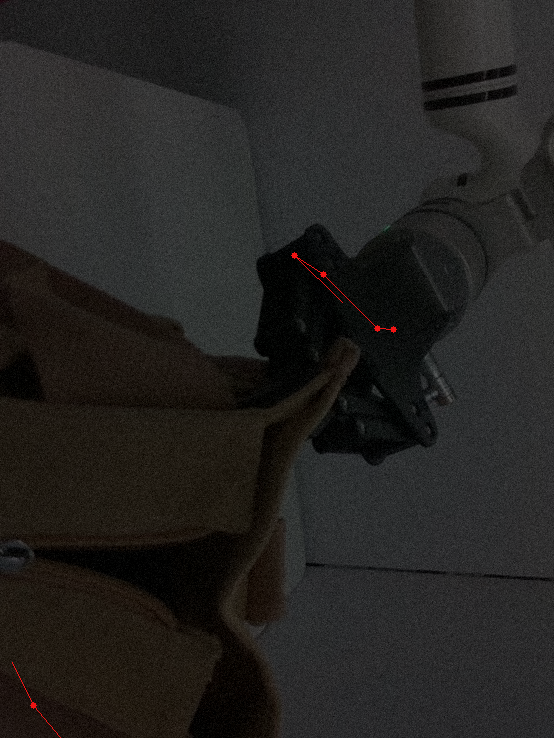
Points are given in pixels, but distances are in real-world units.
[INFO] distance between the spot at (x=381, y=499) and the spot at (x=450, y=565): 117 mm.
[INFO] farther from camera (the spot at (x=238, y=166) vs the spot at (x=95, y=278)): The spot at (x=238, y=166).
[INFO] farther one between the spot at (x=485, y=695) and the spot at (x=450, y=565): The spot at (x=450, y=565).
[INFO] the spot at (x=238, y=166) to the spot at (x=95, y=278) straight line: 317 mm.
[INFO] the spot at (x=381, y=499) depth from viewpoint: 913 mm.
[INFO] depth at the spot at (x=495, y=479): 847 mm.
